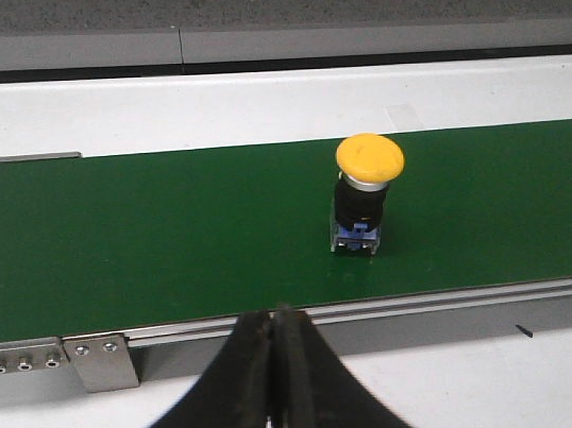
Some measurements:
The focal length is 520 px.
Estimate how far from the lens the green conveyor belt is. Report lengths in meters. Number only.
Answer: 0.337
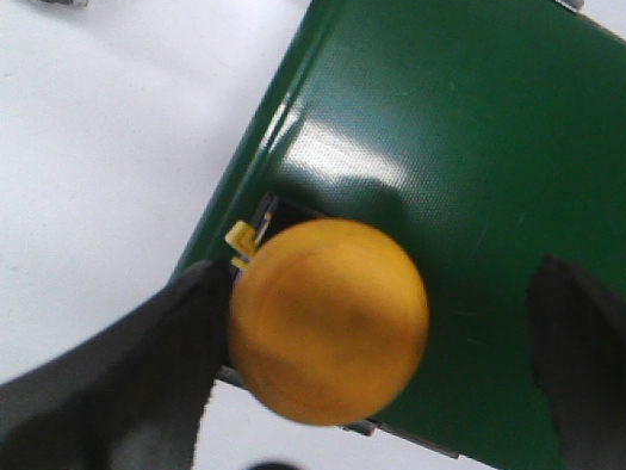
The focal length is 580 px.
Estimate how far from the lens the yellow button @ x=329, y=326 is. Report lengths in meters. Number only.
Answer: 0.114
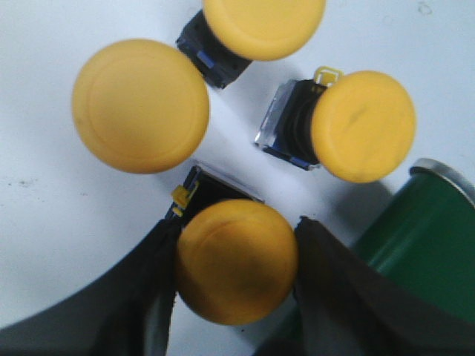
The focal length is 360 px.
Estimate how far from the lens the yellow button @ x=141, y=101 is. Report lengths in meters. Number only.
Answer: 0.103
